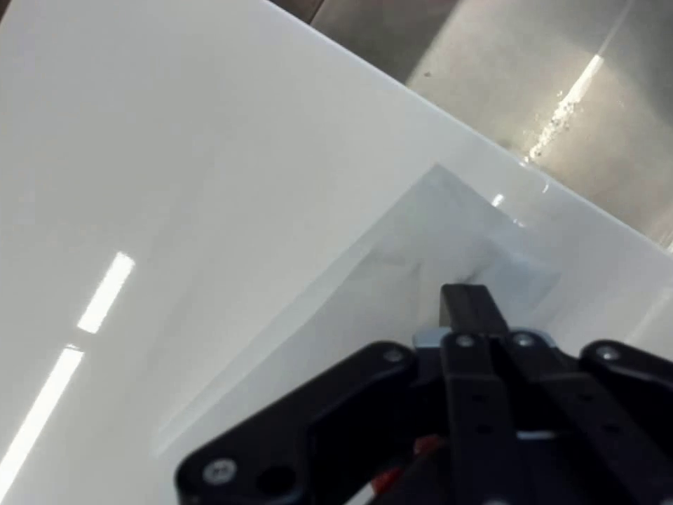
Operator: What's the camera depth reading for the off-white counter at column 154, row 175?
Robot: 29.6 cm
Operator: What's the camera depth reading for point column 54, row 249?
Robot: 31.7 cm
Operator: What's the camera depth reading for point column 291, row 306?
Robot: 27.6 cm
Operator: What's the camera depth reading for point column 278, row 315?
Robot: 27.8 cm
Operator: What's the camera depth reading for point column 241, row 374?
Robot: 28.6 cm
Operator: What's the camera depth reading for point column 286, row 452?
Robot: 9.1 cm
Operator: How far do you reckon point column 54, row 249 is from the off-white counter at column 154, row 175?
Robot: 8.0 cm
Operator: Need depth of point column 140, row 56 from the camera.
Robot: 29.5 cm
